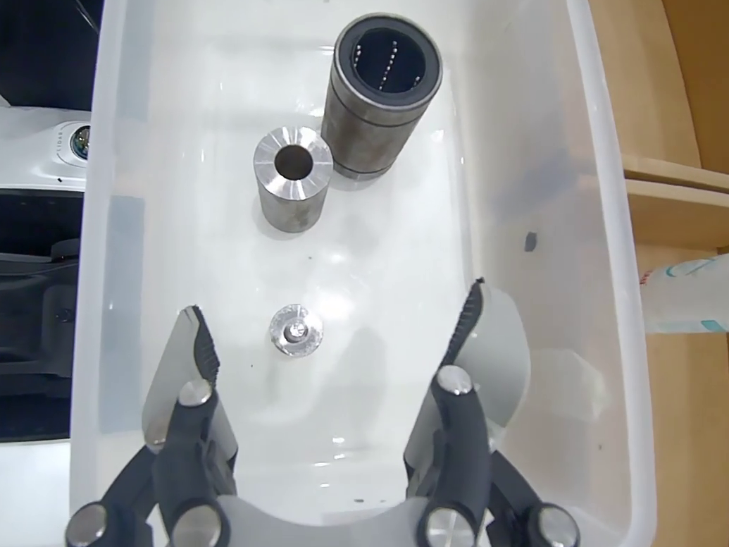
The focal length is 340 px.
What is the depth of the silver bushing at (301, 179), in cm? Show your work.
Real size ≈ 3.5 cm
Opposite edges: (256, 179), (330, 179)
Size in pixels = 330 - 256 = 74 px
Depth = focal length × real size / size in pixels = 340 × 3.5 / 74 = 16.1 cm
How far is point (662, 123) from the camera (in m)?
0.249
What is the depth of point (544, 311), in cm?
16.0
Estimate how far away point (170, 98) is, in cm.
20.6
